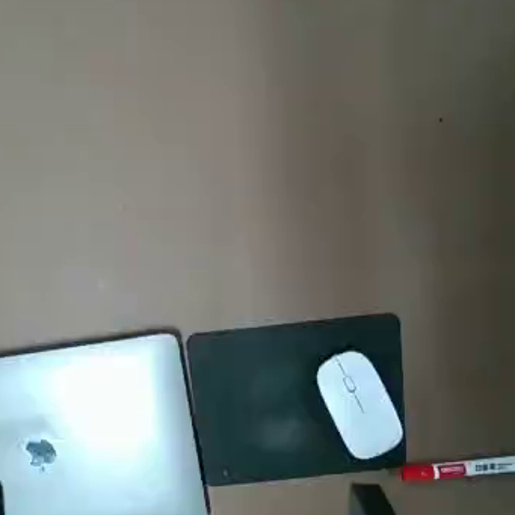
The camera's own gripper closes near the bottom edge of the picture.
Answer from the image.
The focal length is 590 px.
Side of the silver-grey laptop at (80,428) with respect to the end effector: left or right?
left
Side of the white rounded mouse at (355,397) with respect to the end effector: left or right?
right
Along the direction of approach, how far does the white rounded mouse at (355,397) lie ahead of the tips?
395 mm
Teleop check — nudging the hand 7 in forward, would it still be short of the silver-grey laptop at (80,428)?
yes
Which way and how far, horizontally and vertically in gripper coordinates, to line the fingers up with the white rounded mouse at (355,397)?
right 138 mm, down 92 mm
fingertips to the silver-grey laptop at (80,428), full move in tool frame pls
left 129 mm, down 128 mm, forward 408 mm
